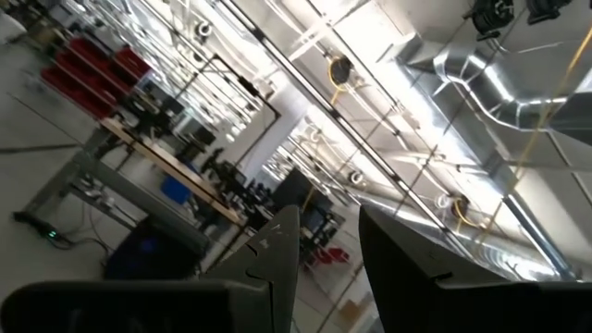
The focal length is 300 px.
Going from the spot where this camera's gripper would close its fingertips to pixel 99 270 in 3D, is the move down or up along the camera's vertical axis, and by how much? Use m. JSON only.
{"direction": "down", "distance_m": 0.647}

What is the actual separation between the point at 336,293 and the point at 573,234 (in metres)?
3.143

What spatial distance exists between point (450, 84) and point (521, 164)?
970 millimetres

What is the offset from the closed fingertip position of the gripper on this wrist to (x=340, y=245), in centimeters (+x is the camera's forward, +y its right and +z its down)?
(484.3, 68.9, 123.5)

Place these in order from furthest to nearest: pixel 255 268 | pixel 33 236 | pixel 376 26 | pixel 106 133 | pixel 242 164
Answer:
pixel 242 164 → pixel 376 26 → pixel 106 133 → pixel 33 236 → pixel 255 268

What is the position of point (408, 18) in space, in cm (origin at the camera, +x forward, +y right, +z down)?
(235.5, 87.0, -119.3)

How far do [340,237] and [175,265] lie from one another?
10.826 ft

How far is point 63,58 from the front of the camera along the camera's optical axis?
11.756ft

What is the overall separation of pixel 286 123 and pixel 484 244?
2.828 metres

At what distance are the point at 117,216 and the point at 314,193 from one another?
1.593 metres

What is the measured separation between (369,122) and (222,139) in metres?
1.909

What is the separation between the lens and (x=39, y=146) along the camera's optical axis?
8.794 feet

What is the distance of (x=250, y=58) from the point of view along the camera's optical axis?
3.625 metres

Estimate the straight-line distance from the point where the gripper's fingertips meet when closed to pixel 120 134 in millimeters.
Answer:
2299

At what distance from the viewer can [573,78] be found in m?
1.716

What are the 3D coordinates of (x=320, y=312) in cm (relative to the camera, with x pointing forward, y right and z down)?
(454.5, 33.5, 217.0)

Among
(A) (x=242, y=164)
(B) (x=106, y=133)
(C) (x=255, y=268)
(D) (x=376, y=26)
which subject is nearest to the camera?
(C) (x=255, y=268)

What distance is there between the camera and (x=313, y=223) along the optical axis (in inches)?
105.76

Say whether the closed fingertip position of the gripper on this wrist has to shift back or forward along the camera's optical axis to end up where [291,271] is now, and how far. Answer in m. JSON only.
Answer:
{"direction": "back", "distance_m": 0.019}

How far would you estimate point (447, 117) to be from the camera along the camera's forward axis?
2494 mm

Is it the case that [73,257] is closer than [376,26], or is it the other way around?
[73,257]

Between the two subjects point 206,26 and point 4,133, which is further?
point 206,26

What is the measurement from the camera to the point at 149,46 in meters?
3.625

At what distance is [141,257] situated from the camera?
204.2 cm

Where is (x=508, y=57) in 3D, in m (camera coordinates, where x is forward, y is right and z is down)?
(1.875, 1.327, -0.707)

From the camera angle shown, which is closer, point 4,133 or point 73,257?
point 73,257

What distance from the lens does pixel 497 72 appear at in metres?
1.942
